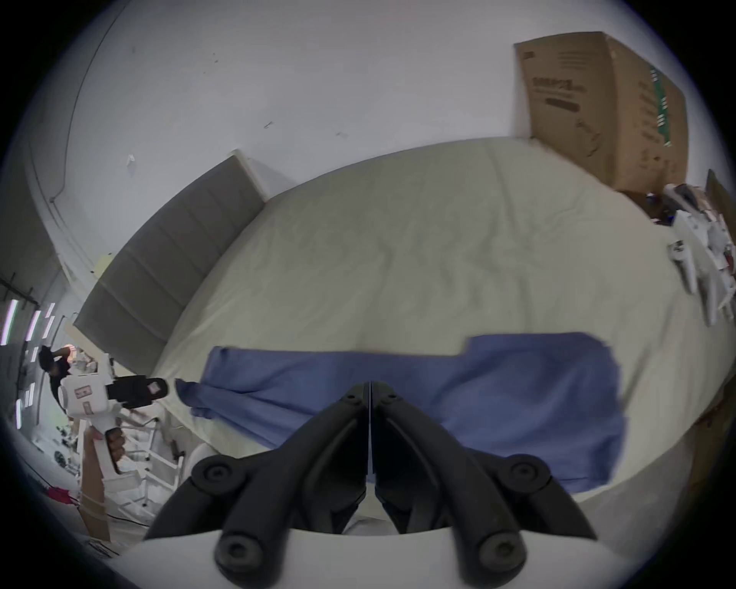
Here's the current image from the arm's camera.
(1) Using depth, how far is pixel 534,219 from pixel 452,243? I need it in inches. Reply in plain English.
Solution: Roughly 7.3 inches in a straight line.
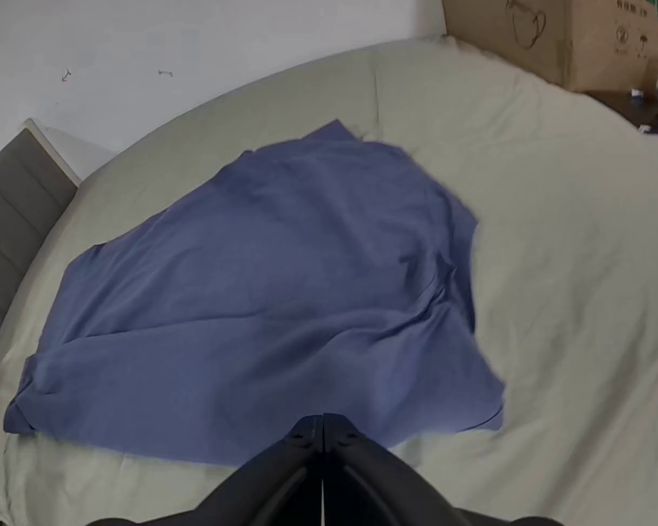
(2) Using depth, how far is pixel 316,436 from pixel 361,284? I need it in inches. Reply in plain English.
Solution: Roughly 7.0 inches in a straight line.
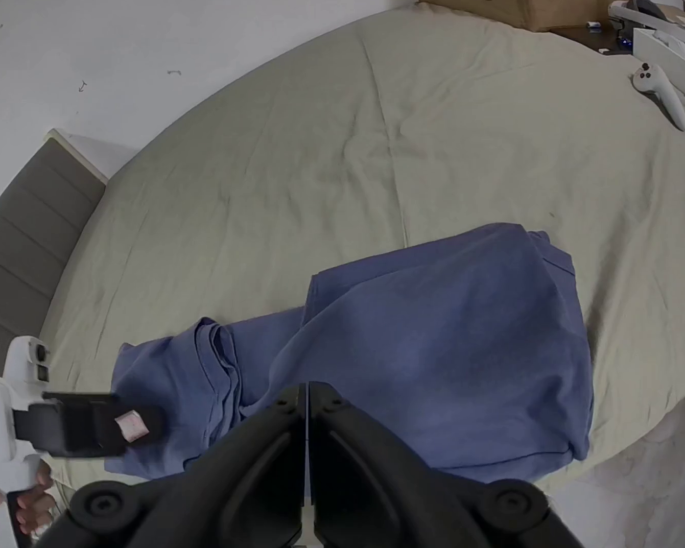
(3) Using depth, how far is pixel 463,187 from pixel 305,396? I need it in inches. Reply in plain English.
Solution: Roughly 9.3 inches in a straight line.
